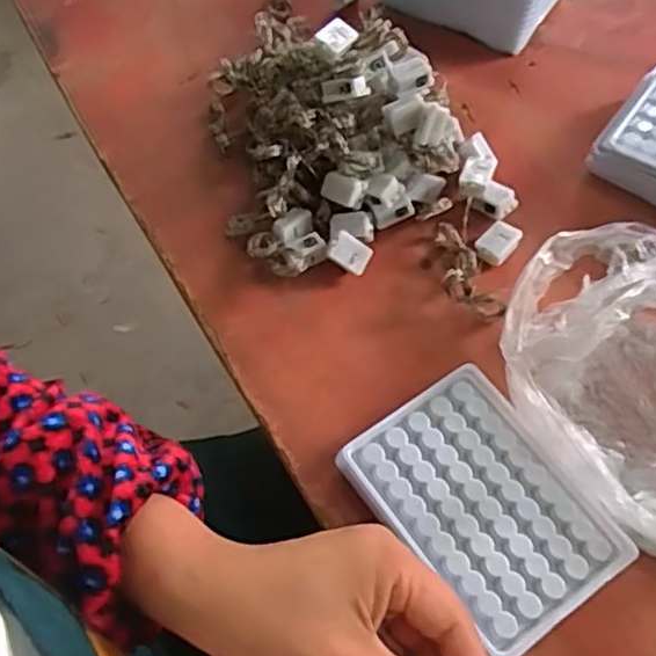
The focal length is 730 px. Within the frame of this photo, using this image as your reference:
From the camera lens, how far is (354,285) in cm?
47.5

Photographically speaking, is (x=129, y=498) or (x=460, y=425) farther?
(x=460, y=425)

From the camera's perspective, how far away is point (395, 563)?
29.8 cm

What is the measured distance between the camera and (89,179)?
1143mm

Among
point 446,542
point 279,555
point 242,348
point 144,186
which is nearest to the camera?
point 279,555

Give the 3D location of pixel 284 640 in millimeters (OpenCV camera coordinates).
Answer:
(-17, 119, 280)

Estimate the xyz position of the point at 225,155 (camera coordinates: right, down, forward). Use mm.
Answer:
(-73, -122, 508)

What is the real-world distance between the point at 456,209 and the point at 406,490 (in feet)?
0.656

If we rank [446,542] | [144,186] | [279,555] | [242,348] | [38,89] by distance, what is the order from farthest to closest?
[38,89]
[144,186]
[242,348]
[446,542]
[279,555]

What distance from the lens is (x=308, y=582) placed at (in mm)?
291

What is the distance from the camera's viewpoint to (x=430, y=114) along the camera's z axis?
46.1 cm

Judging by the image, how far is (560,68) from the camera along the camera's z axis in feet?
1.878

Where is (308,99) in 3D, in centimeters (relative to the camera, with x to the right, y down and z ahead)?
(-1.3, -15.1, 47.4)

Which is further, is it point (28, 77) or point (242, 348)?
point (28, 77)

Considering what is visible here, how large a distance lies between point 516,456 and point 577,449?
0.103 feet

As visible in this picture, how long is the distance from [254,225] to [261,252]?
0.076 feet

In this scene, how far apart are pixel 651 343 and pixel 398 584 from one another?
25.7 centimetres

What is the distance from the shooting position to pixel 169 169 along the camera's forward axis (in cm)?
51.8

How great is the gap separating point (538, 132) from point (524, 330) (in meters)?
0.200

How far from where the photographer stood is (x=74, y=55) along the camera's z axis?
57.1cm

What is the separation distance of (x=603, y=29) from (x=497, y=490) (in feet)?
1.318

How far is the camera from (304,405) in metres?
0.433

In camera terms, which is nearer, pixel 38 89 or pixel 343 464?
pixel 343 464
